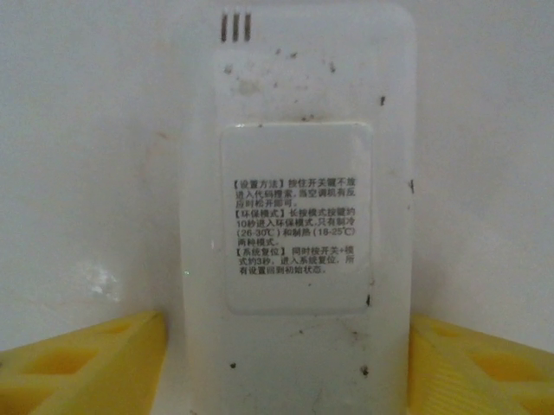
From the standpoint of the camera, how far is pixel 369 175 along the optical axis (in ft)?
0.237

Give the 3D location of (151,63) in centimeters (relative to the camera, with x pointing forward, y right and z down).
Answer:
(8.7, -3.2, -3.7)

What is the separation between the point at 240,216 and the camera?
0.073 m

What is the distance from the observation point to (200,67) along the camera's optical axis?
0.230 feet

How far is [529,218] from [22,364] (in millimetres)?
122

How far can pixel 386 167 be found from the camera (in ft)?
0.236

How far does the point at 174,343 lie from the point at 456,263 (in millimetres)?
81

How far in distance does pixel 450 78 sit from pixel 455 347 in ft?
0.213

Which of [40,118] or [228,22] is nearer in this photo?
[228,22]

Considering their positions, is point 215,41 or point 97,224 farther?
point 97,224

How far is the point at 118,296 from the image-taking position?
0.310ft

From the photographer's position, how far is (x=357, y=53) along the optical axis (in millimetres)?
71

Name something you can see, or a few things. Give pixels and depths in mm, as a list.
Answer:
- remote control [294, 217]: 72 mm

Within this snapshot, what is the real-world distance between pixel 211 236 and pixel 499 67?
8.4 centimetres

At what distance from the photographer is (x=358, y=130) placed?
7.1 cm

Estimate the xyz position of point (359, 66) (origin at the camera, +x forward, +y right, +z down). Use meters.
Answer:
(0.071, 0.018, -0.030)

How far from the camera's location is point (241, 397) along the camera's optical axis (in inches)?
3.08
